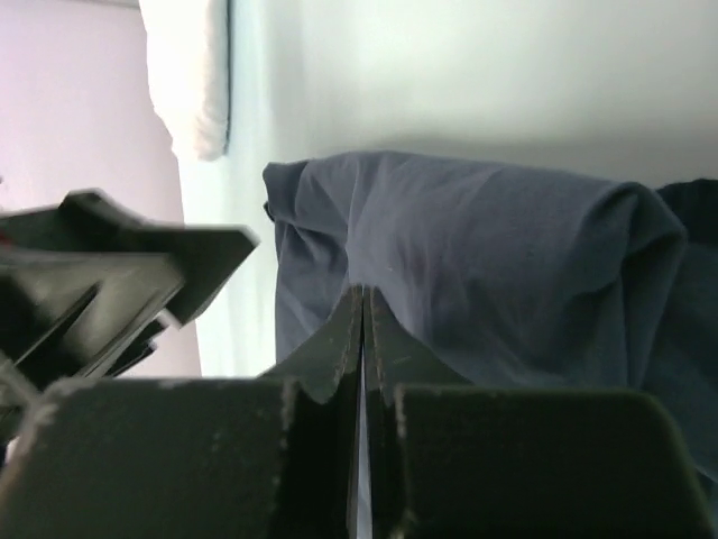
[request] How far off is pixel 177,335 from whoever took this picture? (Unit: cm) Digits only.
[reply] 74.7
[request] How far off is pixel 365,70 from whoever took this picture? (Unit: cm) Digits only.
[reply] 25.9
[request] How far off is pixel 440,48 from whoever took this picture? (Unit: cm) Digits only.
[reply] 20.6
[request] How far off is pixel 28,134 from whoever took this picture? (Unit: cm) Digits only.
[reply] 60.7
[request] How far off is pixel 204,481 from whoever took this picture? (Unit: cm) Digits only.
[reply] 3.3
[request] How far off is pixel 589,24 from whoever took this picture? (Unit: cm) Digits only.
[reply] 14.6
